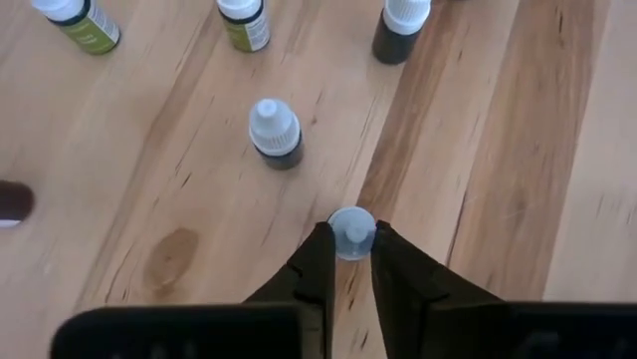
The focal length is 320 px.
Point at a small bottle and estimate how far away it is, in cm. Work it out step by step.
Location: (401, 41)
Opposite edges: (378, 22), (417, 35)
Apparent size = √((417 - 378)² + (35 - 22)²) = 41 px
Real size ≈ 1.7 cm
Depth = focal length · real size / apparent size = 320 · 1.7 / 41 = 13.3 cm
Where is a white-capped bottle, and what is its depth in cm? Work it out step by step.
Location: (249, 41)
Opposite edges: (225, 25), (268, 25)
Apparent size = 268 - 225 = 43 px
Real size ≈ 1.9 cm
Depth = focal length · real size / apparent size = 320 · 1.9 / 43 = 14.1 cm
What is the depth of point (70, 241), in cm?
13.4
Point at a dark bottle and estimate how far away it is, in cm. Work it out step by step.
Location: (16, 193)
Opposite edges: (17, 182), (17, 223)
Apparent size = 223 - 182 = 41 px
Real size ≈ 1.7 cm
Depth = focal length · real size / apparent size = 320 · 1.7 / 41 = 13.3 cm
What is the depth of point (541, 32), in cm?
15.9
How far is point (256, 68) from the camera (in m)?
0.151
